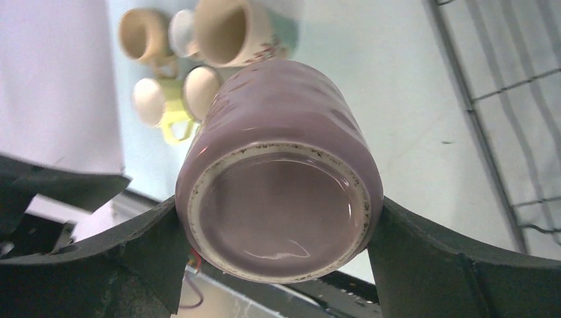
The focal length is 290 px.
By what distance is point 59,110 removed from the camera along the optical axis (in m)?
0.681

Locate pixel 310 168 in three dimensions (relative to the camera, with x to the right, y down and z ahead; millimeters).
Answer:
(10, 3, 103)

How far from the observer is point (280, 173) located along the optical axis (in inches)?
4.10

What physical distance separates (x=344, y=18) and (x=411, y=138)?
0.632ft

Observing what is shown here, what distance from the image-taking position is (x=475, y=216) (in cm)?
37.3

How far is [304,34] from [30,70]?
24.20 inches

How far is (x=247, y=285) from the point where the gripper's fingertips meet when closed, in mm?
538

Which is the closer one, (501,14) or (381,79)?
(501,14)

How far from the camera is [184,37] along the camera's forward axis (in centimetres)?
46.7

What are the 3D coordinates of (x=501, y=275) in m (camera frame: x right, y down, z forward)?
(0.041, 0.022, 0.053)

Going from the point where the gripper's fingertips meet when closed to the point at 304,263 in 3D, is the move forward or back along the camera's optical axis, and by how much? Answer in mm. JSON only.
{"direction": "back", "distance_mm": 28}

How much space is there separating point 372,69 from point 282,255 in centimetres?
34.6

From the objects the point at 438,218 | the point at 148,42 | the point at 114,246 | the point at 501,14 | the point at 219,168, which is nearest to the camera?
the point at 114,246

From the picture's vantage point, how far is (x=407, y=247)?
0.304 feet

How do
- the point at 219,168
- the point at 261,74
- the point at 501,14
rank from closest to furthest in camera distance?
the point at 219,168, the point at 261,74, the point at 501,14

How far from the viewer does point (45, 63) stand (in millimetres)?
640

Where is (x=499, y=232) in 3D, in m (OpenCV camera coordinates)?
(0.279, 0.094, 0.363)

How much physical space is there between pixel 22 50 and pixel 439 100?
808 millimetres

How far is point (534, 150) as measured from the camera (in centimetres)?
32.7

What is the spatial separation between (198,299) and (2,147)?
0.554 m

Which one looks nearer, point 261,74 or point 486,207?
point 261,74

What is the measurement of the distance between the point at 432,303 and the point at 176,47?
48.9 centimetres

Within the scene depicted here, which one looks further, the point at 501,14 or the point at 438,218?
the point at 438,218

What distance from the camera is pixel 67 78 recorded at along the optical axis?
681 mm

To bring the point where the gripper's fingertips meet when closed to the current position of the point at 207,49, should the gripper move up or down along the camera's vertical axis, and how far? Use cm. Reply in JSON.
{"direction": "up", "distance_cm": 16.0}

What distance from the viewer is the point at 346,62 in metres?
0.413

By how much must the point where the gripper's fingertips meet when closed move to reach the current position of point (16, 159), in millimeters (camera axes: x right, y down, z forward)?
(-242, -17, 109)
